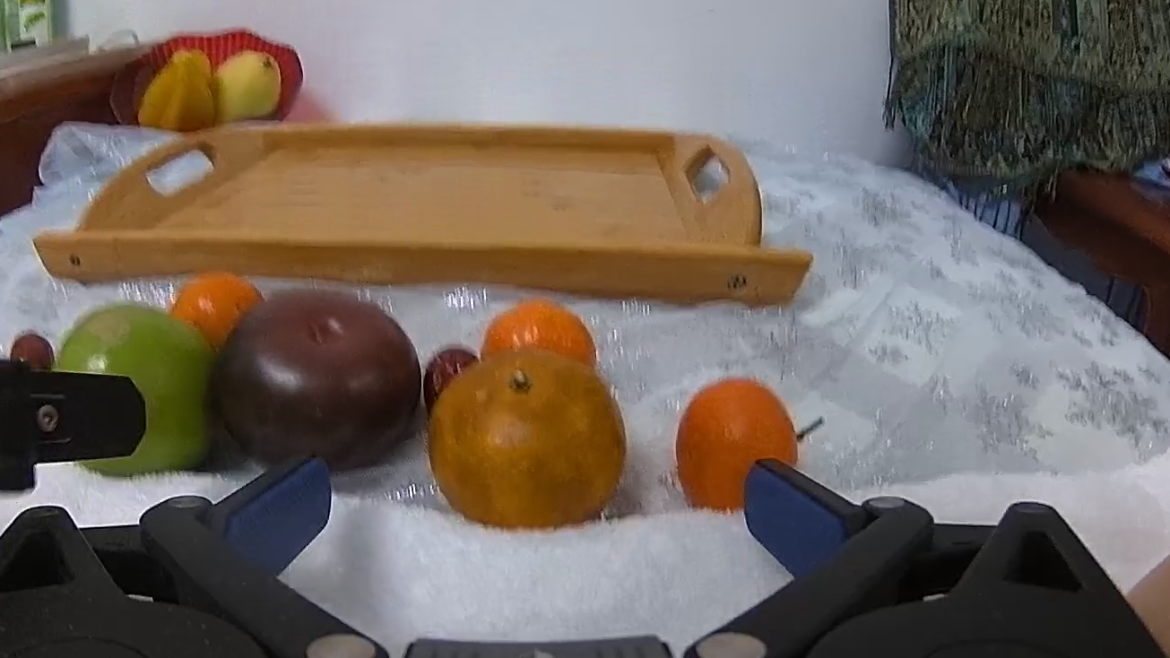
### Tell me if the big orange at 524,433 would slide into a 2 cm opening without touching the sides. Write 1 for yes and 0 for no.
0

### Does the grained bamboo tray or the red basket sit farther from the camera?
red basket

